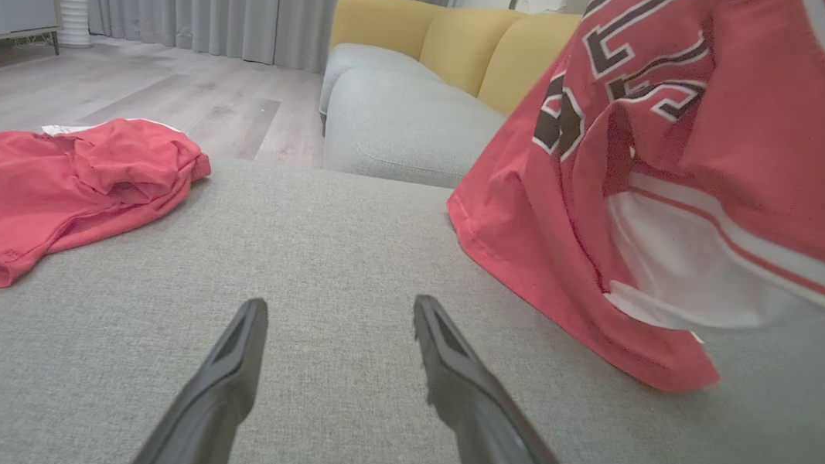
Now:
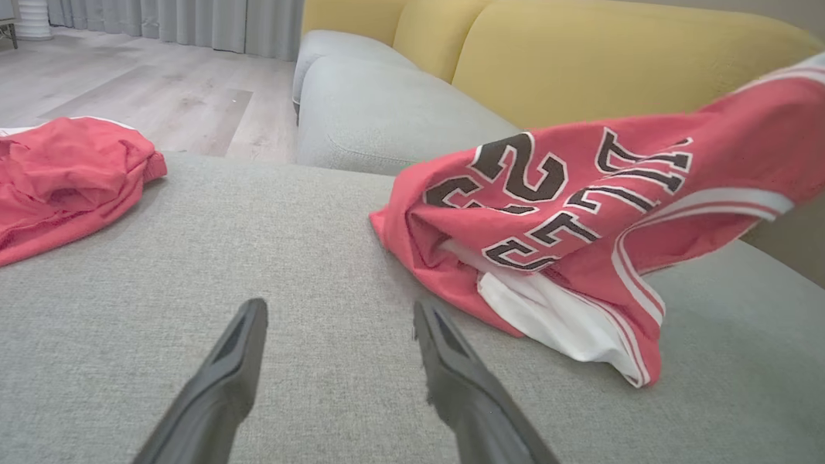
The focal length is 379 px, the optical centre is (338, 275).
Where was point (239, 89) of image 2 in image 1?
[267, 99]
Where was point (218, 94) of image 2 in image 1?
[247, 103]
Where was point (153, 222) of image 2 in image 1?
[199, 216]
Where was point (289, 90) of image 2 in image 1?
[316, 101]
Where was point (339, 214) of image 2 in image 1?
[370, 216]
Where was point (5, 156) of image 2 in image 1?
[69, 151]
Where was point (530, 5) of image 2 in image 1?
[559, 22]
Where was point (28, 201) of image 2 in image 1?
[91, 192]
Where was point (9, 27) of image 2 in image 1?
[52, 34]
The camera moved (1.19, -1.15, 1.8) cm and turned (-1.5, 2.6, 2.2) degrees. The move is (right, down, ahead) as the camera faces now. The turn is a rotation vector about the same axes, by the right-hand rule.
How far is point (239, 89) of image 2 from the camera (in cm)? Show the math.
In image 1: (267, 99)
Lens distortion: small
Without the rotation = (267, 99) rotated by (1.5, -2.6, -2.2) degrees = (241, 88)
Disparity in x = 241 - 239 = 2 px, too small to triangulate
Depth by eye ≈ 224.1 cm
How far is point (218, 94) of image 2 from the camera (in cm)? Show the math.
In image 1: (247, 103)
Lens distortion: small
Without the rotation = (247, 103) rotated by (1.5, -2.6, -2.2) degrees = (220, 93)
Disparity in x = 220 - 218 = 2 px, too small to triangulate
Depth by eye ≈ 207.2 cm
